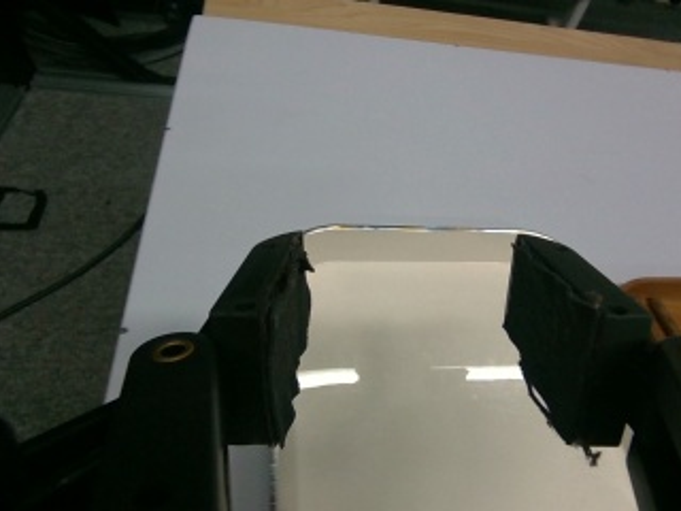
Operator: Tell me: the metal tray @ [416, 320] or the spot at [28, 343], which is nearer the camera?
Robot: metal tray @ [416, 320]
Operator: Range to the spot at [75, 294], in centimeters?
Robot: 85.9
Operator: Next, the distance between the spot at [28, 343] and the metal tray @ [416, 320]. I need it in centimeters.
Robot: 82.1
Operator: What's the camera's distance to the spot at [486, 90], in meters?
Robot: 0.330
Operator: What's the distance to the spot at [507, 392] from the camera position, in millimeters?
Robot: 191
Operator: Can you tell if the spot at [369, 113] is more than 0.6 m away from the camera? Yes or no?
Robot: no
